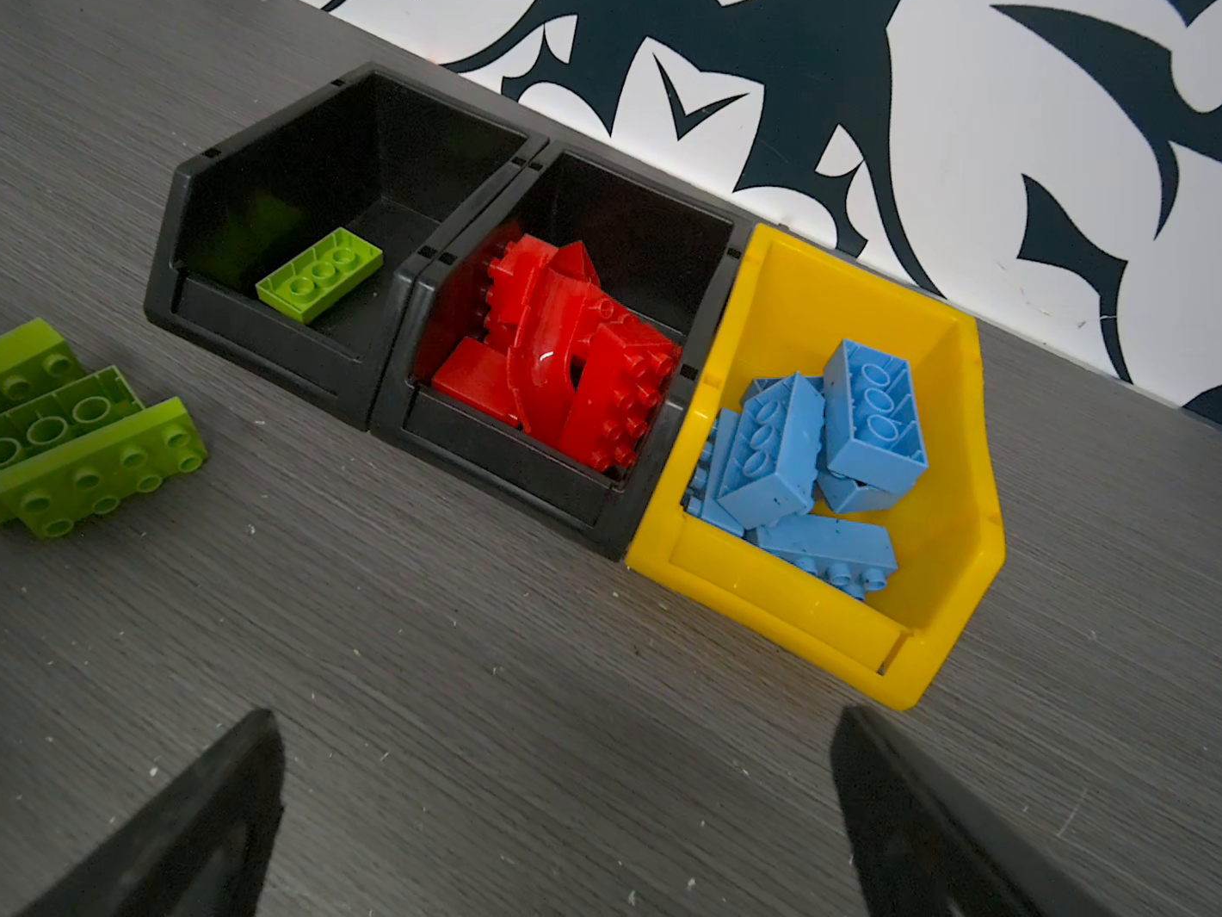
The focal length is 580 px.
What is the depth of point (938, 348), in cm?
28.9
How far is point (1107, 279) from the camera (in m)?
0.43
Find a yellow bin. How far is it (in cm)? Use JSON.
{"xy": [757, 604], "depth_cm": 22.0}
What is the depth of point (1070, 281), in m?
0.44
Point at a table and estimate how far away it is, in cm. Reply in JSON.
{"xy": [1205, 600], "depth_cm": 31.5}
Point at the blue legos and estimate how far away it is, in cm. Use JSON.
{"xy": [813, 449], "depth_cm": 23.4}
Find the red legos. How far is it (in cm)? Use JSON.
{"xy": [559, 368], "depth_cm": 25.7}
